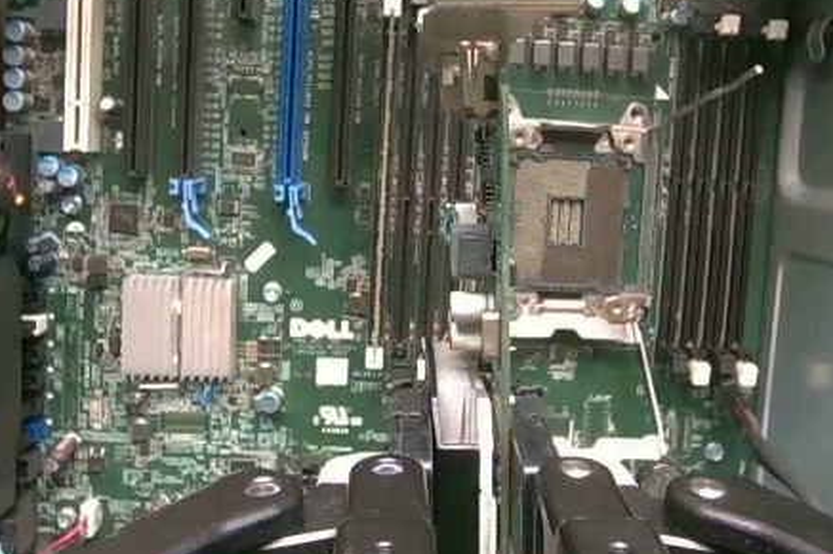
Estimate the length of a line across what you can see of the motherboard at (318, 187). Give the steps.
Actual size: about 29.8 cm
Edge pixels: (33, 188), (761, 186)
Size in pixels = sqrt((761 - 33)^2 + (188 - 186)^2) = 728 px
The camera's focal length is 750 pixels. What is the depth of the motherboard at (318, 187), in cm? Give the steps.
Distance from the camera = focal length * actual size / size in pixels = 750 * 29.8 / 728 = 30.7 cm
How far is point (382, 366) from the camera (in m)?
0.31
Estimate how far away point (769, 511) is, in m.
0.10
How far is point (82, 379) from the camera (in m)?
0.31
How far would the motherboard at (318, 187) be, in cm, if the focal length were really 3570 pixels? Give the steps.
Distance from the camera = focal length * actual size / size in pixels = 3570 * 29.8 / 728 = 146.1 cm
